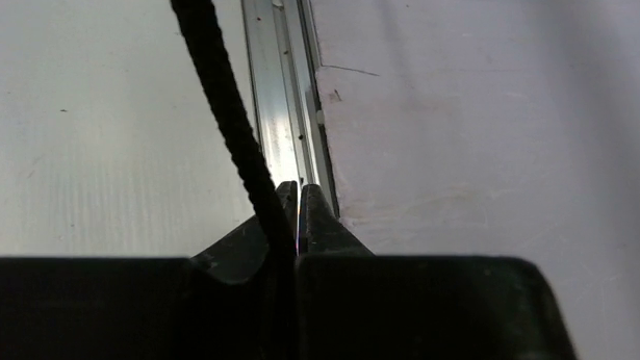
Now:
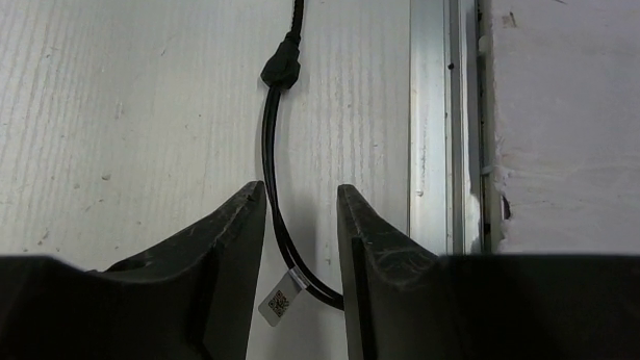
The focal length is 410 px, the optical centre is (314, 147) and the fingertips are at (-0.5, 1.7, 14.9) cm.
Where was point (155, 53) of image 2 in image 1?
[22, 177]
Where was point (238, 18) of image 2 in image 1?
[100, 132]
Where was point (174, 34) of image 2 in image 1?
[39, 157]
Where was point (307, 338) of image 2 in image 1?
out of view
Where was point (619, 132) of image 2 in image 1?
[437, 170]
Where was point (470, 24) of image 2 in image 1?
[310, 100]
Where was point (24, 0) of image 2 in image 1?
out of view
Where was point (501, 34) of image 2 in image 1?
[329, 109]
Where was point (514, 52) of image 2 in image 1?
[342, 121]
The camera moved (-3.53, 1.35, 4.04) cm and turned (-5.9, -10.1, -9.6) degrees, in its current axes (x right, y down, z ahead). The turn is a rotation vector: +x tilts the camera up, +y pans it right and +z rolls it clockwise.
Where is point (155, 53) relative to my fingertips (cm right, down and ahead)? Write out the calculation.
Match in image 1: (22, 177)
Lens distortion: small
Without the rotation = (22, 177) rotated by (5.9, 10.1, 9.6) degrees = (121, 95)
Disparity in y = 95 - 53 = 42 px
Pixels from centre = 95 - 147 = -52 px
Depth = (focal length * move down - pixels from centre * move ahead) / disparity = (410 * 1.35 - (-52) * 4.04) / 42 = (553.5 - (-210.08)) / 42 = 763.58 / 42 = 18.2 cm
Right of the camera = (x - centre x) * depth / focal length = (155 - 314) * 18.2 / 410 = -7.1 cm
Down from the camera = (y - centre y) * depth / focal length = (53 - 147) * 18.2 / 410 = -4.2 cm
From the fingertips = (right, down, depth) - fingertips = (-7.1, -4.2, 18.2) - (-0.5, 1.7, 14.9) = (-6.6, -5.9, 3.3) cm
Between the fingers? no
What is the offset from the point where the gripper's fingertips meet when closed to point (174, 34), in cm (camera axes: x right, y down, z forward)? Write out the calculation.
Match in image 1: (39, 157)
Lens distortion: small
Without the rotation = (39, 157) rotated by (5.9, 10.1, 9.6) degrees = (137, 79)
Disparity in y = 79 - 34 = 45 px
Pixels from centre = 79 - 147 = -68 px
Depth = (focal length * move down - pixels from centre * move ahead) / disparity = (410 * 1.35 - (-68) * 4.04) / 45 = (553.5 - (-274.72)) / 45 = 828.22 / 45 = 18.4 cm
Right of the camera = (x - centre x) * depth / focal length = (174 - 314) * 18.4 / 410 = -6.3 cm
Down from the camera = (y - centre y) * depth / focal length = (34 - 147) * 18.4 / 410 = -5.1 cm
From the fingertips = (right, down, depth) - fingertips = (-6.3, -5.1, 18.4) - (-0.5, 1.7, 14.9) = (-5.8, -6.8, 3.5) cm
Between the fingers? no
